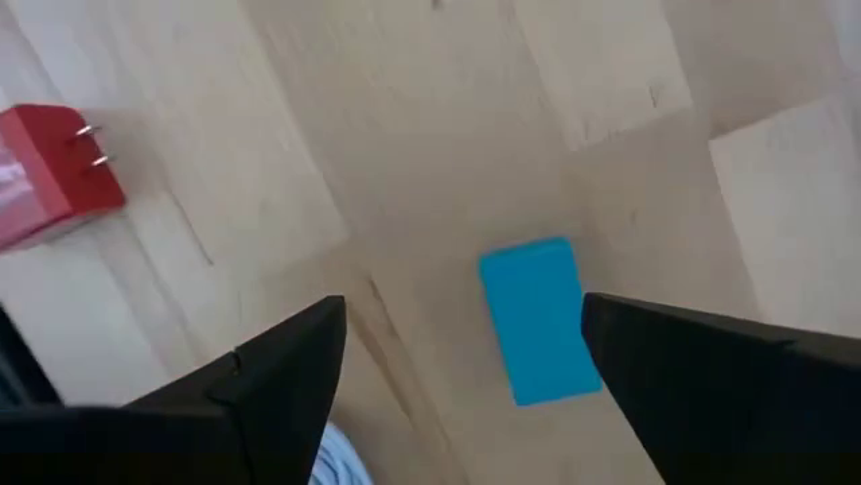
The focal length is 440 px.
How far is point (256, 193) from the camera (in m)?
0.19
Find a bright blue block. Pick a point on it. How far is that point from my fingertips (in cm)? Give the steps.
Where the fingertips would meet: at (471, 315), depth ≈ 10.9 cm
Bright blue block: at (533, 290), depth ≈ 16.5 cm
Ahead = object depth − fingertip depth = 16.5 − 10.9 = 5.6 cm
Right of the fingertips ≈ 2.9 cm
Down from the fingertips ≈ 0.0 cm
Distance = √(ahead² + right² + down²) = √(5.6² + 2.9² + 0.0²) = 6.3 cm
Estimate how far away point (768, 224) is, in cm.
16.3
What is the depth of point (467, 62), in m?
0.17
